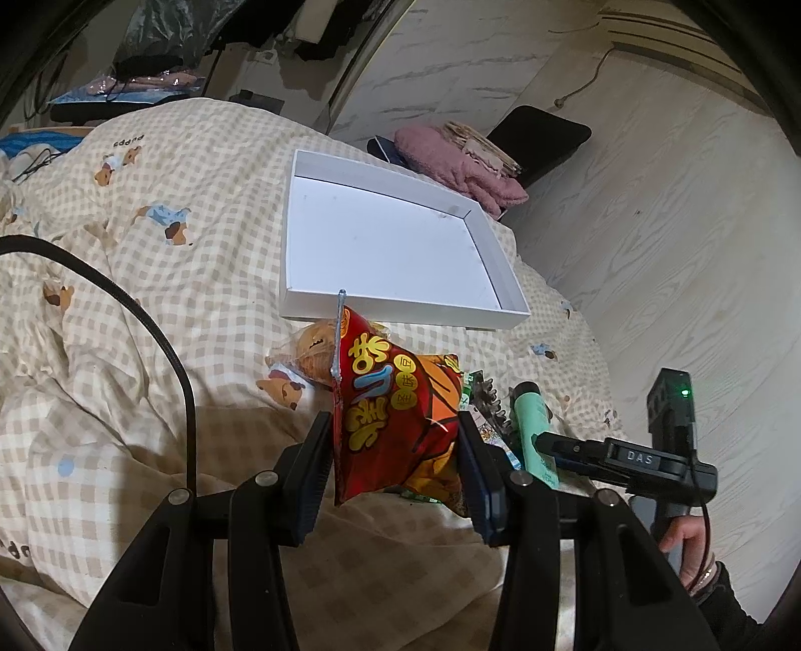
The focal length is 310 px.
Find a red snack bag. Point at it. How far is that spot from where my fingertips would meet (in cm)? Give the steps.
Where the fingertips would meet: at (392, 419), depth ~ 13.1 cm
Red snack bag: at (396, 416), depth ~ 10.0 cm
Ahead = object depth - fingertip depth = 10.0 - 13.1 = -3.1 cm
Right of the fingertips ~ 0.1 cm
Down from the fingertips ~ -0.9 cm
Total distance = sqrt(ahead**2 + right**2 + down**2) = sqrt((-3.1)**2 + 0.1**2 + (-0.9)**2) = 3.2 cm
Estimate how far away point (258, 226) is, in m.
0.264
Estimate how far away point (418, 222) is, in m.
0.378
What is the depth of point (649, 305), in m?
0.593
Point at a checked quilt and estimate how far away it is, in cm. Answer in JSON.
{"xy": [150, 251], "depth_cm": 19.9}
